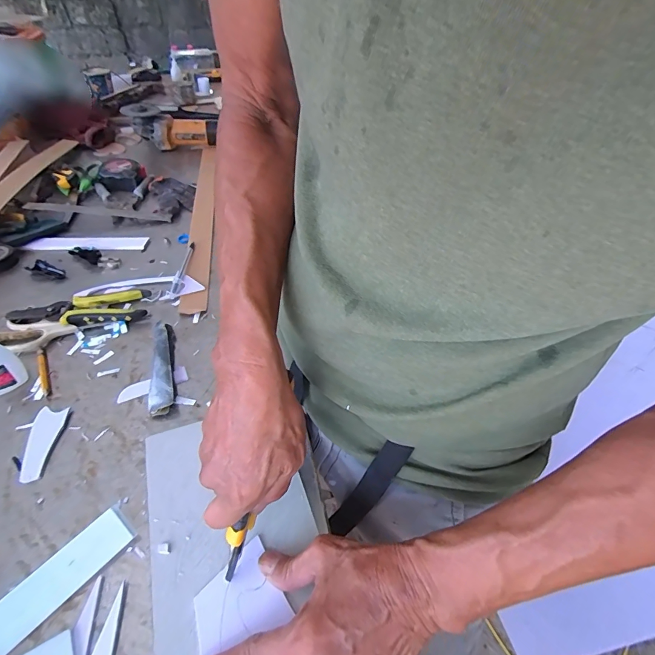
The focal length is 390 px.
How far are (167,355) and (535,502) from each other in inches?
15.98

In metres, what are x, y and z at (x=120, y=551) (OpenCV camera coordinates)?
(-0.175, 0.189, 0.328)

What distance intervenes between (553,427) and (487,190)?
241mm

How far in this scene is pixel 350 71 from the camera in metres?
0.18

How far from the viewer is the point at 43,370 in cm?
45.8

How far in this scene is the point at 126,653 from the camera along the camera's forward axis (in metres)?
0.28

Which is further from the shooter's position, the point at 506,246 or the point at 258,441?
the point at 258,441

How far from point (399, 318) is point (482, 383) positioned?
72 mm

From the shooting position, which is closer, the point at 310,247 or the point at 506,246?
the point at 506,246

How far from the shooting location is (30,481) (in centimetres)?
37.0

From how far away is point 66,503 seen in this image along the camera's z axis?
0.36 m

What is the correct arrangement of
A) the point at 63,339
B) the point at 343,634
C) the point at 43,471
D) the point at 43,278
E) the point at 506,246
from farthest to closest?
the point at 43,278
the point at 63,339
the point at 43,471
the point at 343,634
the point at 506,246

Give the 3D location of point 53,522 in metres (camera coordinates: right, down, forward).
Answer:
(-0.243, 0.173, 0.345)

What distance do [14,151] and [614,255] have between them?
110.6 cm

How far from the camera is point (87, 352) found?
0.49 meters

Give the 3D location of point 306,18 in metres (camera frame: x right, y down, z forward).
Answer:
(-0.010, -0.149, 0.188)

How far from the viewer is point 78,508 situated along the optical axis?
353 mm

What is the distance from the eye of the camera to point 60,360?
48.3 cm

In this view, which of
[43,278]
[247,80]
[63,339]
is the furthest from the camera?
[43,278]

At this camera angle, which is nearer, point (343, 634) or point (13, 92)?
point (343, 634)

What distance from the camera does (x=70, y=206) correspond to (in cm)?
75.5

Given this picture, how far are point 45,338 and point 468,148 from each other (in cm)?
54.1

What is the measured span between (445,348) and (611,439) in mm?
122
